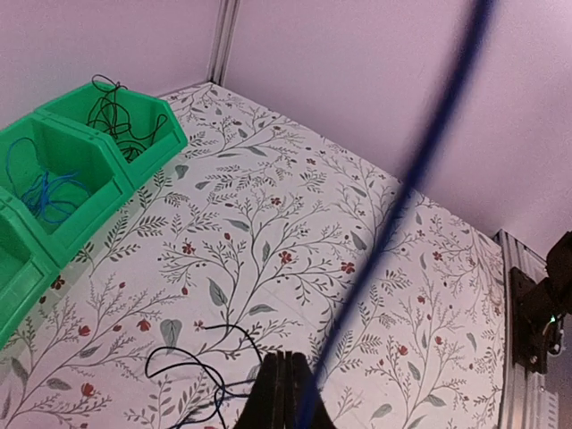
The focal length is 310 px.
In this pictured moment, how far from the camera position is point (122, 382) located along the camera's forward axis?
0.193 meters

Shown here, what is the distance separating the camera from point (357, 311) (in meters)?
0.306

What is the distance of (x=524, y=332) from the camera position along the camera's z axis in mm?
322

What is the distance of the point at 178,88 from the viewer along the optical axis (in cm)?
61.0

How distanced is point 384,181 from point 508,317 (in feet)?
1.014

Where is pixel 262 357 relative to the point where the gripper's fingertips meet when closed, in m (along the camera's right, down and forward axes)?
(-0.019, 0.077, 0.152)

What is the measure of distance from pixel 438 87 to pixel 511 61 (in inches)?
5.85

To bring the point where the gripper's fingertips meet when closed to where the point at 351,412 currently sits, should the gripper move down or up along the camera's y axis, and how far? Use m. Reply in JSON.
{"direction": "down", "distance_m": 0.126}

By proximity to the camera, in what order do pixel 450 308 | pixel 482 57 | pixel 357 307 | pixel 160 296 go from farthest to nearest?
pixel 482 57 → pixel 450 308 → pixel 357 307 → pixel 160 296

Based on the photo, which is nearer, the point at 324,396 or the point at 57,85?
the point at 324,396

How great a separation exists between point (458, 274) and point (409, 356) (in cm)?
17.7

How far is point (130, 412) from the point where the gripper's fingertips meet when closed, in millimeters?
178

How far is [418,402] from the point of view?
9.43 inches

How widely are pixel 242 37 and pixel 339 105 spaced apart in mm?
268

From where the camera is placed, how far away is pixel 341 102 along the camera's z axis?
0.579 m

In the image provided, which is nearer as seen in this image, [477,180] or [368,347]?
[368,347]

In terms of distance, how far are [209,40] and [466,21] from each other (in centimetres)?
52.8

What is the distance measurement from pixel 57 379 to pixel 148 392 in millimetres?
80

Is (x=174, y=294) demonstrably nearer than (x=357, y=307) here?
Yes

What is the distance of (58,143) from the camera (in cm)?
28.3

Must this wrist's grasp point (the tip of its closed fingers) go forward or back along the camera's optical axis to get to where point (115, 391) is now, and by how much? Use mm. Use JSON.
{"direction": "forward", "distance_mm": 93}

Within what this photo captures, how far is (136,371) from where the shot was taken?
0.204 metres

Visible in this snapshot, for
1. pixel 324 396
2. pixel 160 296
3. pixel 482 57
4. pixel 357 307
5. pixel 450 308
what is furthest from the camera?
pixel 482 57

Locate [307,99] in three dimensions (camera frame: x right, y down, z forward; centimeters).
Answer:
(5.0, -23.3, 61.2)

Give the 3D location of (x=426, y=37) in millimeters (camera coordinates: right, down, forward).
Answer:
(251, -302, 432)

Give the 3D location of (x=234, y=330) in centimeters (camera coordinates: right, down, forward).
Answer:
(-4.4, 10.8, 25.8)

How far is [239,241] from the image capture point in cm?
33.4
